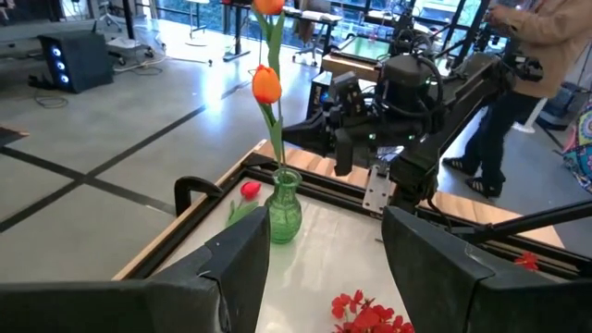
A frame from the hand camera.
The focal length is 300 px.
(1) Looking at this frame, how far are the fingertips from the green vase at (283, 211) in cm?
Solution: 40.5
